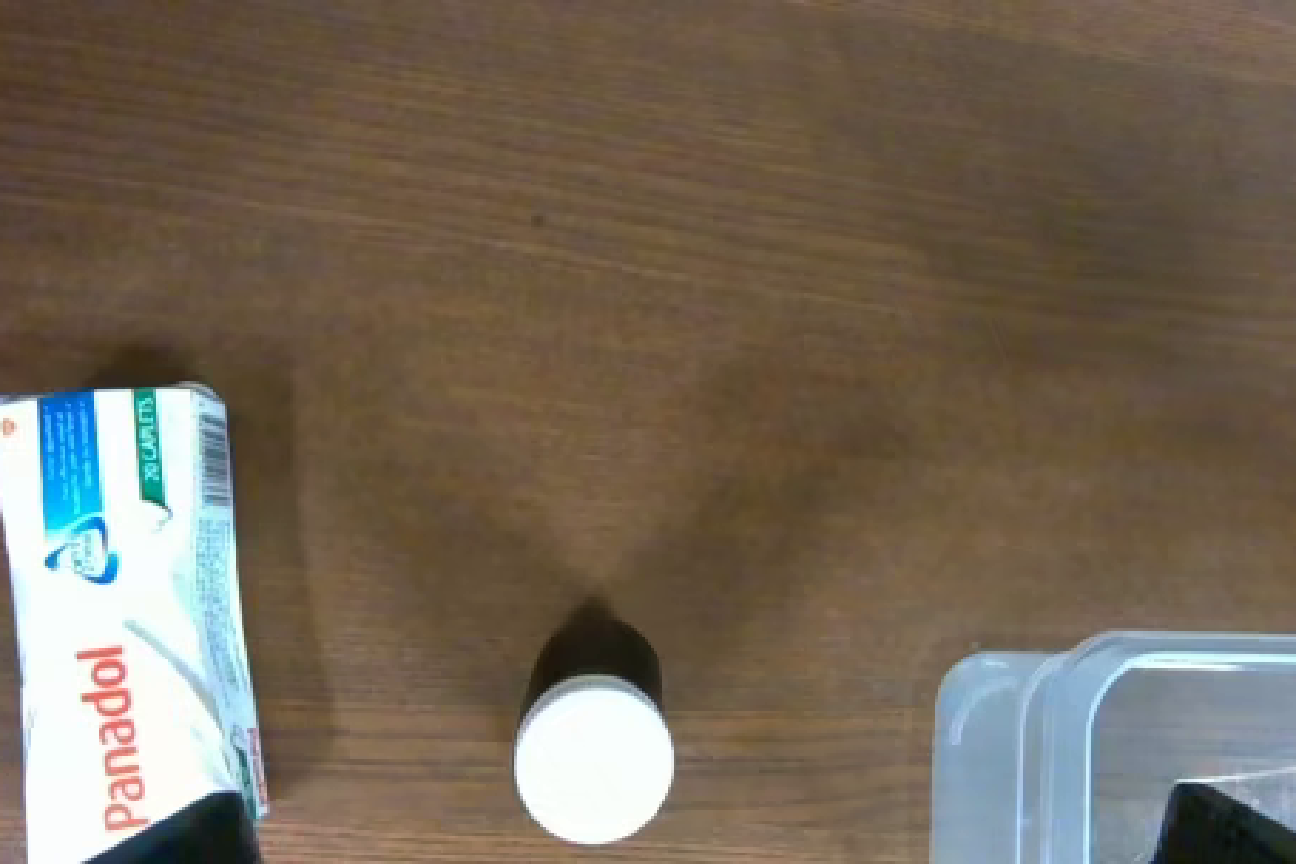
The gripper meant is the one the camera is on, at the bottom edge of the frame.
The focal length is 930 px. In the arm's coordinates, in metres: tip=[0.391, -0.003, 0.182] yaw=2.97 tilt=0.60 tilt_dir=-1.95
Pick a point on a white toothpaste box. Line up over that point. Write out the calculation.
White toothpaste box: at (109, 456)
Spot straight below the gripper: (650, 744)
Gap right in the image ≈ -0.136 m
Gap up in the image ≈ 0.064 m
Image right, in the arm's axes = (cos(yaw), sin(yaw)) = (cos(2.97), sin(2.97)) = (-0.985, 0.171)
Image up, in the arm's axes = (-sin(yaw), cos(yaw)) = (-0.171, -0.985)
Move = gap right × image right + gap up × image up = -0.136 × (-0.985, 0.171) + 0.064 × (-0.171, -0.985) = (0.123, -0.086) m
Target = tip + move = (0.391, -0.003) + (0.123, -0.086) = (0.514, -0.089) m
Distance to move = √(0.123² + (-0.086)²) = 0.150 m
Already lined up (within 0.02 m)? 0.150 ≥ 0.02, so no
